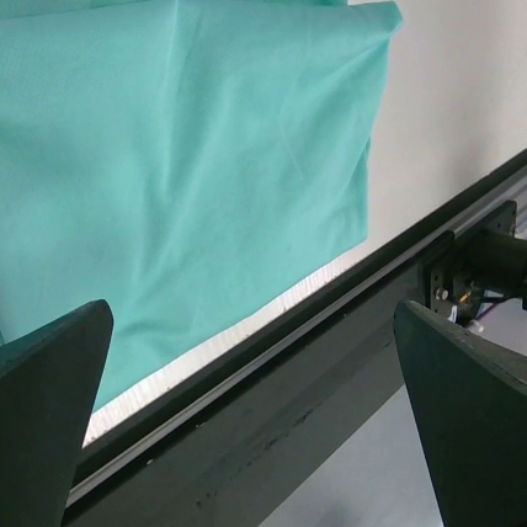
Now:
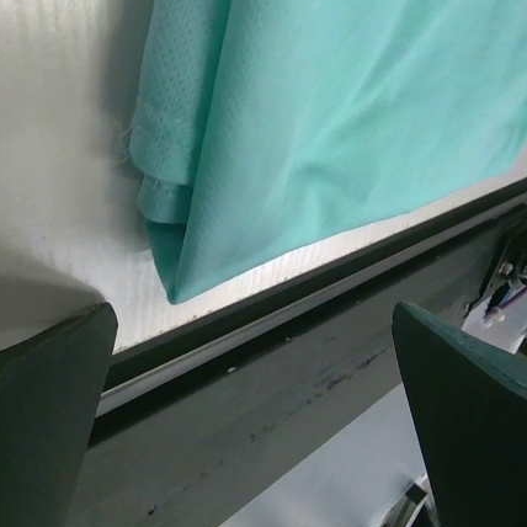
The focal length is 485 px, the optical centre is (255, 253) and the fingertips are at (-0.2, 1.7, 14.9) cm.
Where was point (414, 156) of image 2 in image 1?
[223, 284]
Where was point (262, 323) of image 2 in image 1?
[168, 425]
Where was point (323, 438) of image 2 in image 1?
[289, 487]
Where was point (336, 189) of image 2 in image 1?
[158, 331]
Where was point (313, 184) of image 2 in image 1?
[134, 335]
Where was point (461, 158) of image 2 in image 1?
[278, 264]
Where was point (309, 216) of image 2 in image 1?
[143, 354]
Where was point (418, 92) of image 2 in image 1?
[202, 247]
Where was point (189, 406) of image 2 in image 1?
[119, 498]
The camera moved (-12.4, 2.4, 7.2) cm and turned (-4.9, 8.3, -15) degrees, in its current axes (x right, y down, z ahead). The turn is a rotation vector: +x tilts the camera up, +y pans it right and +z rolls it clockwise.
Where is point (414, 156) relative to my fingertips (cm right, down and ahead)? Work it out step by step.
Same point in image 1: (223, 284)
Lens distortion: small
Corrected for the turn = (223, 284) rotated by (4.9, -8.3, 15) degrees = (150, 224)
Parallax in x = 150 - 414 = -264 px
Pixels from centre = 150 - 255 = -105 px
Depth = (focal length × move right - pixels from centre × move ahead) / parallax = (485 × (-12.4) - (-105) × 7.2) / (-264) = (-6014 - (-756)) / (-264) = -5258 / (-264) = 19.9 cm
Right of the camera = (x - centre x) × depth / focal length = (414 - 255) × 19.9 / 485 = 6.5 cm
Down from the camera = (y - centre y) × depth / focal length = (156 - 253) × 19.9 / 485 = -4.0 cm
From the fingertips = (right, down, depth) - fingertips = (6.5, -4.0, 19.9) - (-0.2, 1.7, 14.9) = (6.7, -5.7, 5.0) cm
Between the fingers? no
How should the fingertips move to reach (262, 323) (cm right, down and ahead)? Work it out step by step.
Same point in image 1: (168, 425)
Lens distortion: small
Corrected for the turn = (168, 425) rotated by (4.9, -8.3, 15) degrees = (59, 348)
Parallax in x = 59 - 262 = -203 px
Pixels from centre = 59 - 255 = -196 px
Depth = (focal length × move right - pixels from centre × move ahead) / parallax = (485 × (-12.4) - (-196) × 7.2) / (-203) = (-6014 - (-1411.2)) / (-203) = -4602.8 / (-203) = 22.7 cm
Right of the camera = (x - centre x) × depth / focal length = (262 - 255) × 22.7 / 485 = 0.3 cm
Down from the camera = (y - centre y) × depth / focal length = (323 - 253) × 22.7 / 485 = 3.3 cm
From the fingertips = (right, down, depth) - fingertips = (0.3, 3.3, 22.7) - (-0.2, 1.7, 14.9) = (0.5, 1.6, 7.8) cm
Between the fingers? no
